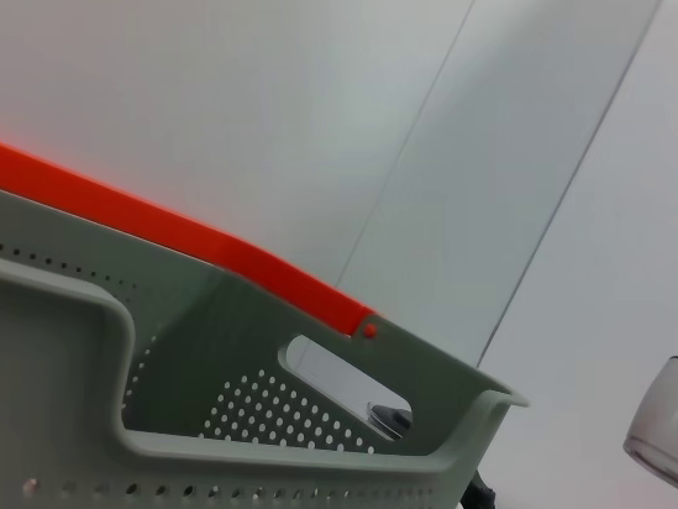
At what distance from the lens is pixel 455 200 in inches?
30.07

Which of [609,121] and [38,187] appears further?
[609,121]

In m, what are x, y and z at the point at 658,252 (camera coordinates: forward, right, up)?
(0.881, 0.369, 0.002)

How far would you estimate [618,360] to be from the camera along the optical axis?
2.912 ft

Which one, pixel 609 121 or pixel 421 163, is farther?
pixel 609 121

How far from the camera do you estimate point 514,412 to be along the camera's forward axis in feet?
3.098

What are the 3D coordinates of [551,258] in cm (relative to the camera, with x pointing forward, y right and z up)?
(94.7, 26.5, -0.6)

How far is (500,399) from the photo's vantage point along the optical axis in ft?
1.143

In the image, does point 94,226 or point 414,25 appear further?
point 414,25

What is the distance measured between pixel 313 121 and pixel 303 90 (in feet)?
0.091

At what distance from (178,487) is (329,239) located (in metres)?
0.432

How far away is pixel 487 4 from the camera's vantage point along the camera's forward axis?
67.1cm

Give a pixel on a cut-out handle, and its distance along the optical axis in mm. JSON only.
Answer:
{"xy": [345, 379], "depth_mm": 741}

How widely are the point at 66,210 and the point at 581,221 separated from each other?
672mm

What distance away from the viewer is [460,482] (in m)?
0.367

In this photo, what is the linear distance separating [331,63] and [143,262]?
0.204m

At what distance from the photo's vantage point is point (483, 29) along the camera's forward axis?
681 mm

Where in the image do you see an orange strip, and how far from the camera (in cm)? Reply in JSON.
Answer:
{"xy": [130, 219], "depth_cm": 46.9}

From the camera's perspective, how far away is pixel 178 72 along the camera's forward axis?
469 mm
